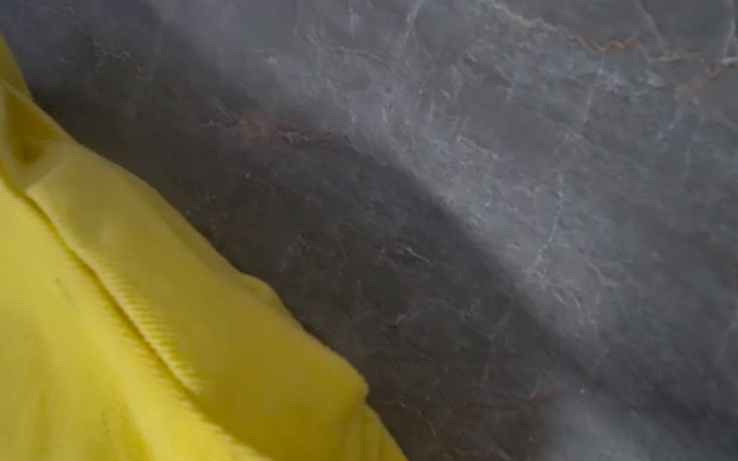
**Checking: how far is the spot at pixel x=549, y=366 from my camera right now?**
119 millimetres.

**How far away does the worktop at x=730, y=236 sit from the point where this was shot?**
97 millimetres.

**Would you say the spot at pixel x=97, y=384 sits under 330 millimetres away from the camera?**
Yes.

**Under 300 millimetres from the camera, the spot at pixel x=403, y=309?**
Yes.

